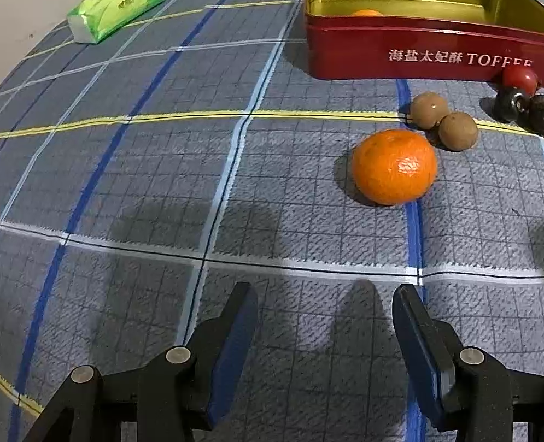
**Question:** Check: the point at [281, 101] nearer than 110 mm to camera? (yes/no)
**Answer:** no

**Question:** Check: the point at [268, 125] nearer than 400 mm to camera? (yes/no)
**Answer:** yes

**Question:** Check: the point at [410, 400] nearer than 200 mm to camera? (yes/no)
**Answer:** yes

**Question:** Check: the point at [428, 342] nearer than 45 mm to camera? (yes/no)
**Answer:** no

